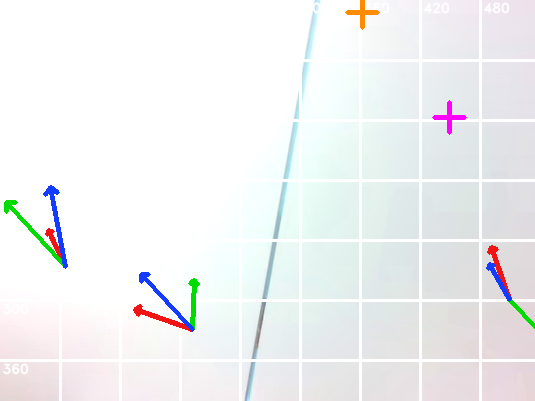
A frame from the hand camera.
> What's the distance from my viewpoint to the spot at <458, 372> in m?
0.409 m
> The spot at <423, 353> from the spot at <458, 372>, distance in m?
0.032 m
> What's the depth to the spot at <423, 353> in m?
0.408 m
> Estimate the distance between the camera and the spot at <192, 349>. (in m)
0.429 m
